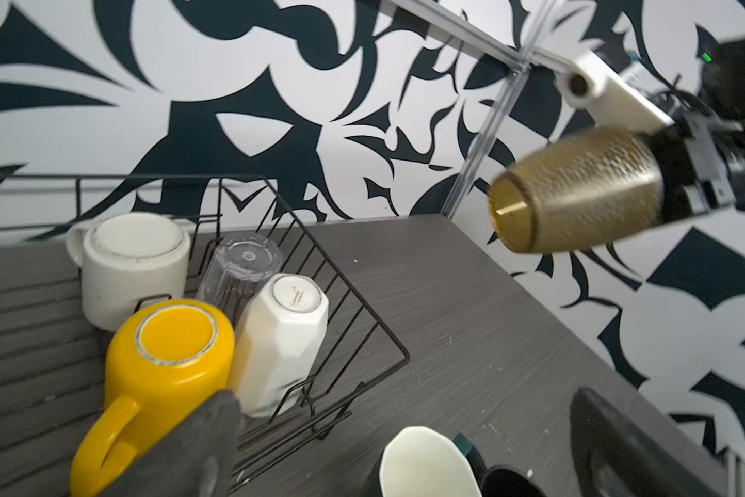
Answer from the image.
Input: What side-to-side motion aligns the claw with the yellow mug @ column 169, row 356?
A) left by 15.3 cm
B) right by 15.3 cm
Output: A
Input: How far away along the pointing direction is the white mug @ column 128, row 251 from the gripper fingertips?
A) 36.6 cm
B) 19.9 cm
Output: B
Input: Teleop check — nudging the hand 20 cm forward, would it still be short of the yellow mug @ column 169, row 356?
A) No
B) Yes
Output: A
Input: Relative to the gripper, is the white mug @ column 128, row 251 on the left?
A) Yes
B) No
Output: A
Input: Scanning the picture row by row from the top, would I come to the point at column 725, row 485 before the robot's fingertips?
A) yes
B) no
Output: B
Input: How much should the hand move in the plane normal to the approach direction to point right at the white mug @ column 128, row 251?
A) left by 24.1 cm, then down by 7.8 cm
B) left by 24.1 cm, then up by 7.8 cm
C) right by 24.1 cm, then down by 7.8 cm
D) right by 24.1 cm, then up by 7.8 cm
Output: A
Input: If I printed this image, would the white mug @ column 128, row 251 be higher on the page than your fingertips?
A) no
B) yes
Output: B
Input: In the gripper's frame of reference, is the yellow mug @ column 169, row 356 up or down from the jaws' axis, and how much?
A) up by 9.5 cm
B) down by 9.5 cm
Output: B
